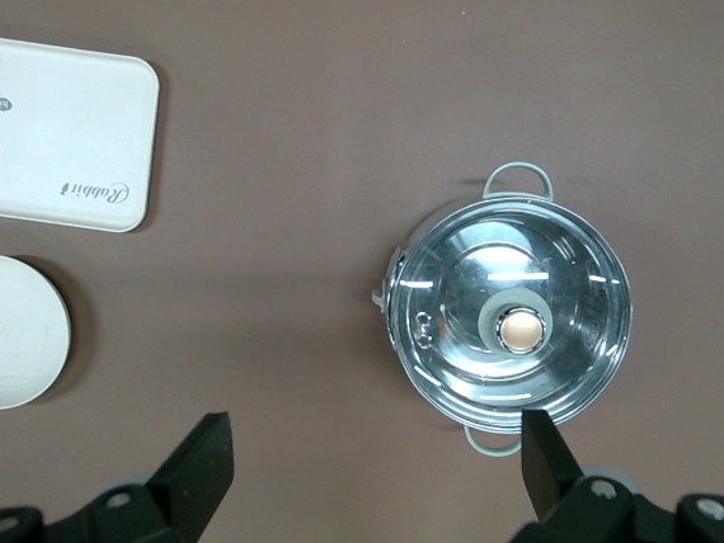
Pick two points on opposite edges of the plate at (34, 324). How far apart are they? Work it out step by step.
Physical size: about 16.2 cm
Opposite edges: (34, 270), (34, 397)
Size in pixels = 397 - 270 = 127 px
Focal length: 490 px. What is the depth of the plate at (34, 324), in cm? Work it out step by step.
Distance = focal length * physical size / size in pixels = 490 * 16.2 / 127 = 62.5 cm
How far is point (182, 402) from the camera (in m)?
0.64
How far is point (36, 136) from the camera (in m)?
0.62
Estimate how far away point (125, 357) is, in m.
0.64
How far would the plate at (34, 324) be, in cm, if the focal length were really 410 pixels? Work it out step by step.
Distance = focal length * physical size / size in pixels = 410 * 16.2 / 127 = 52.3 cm
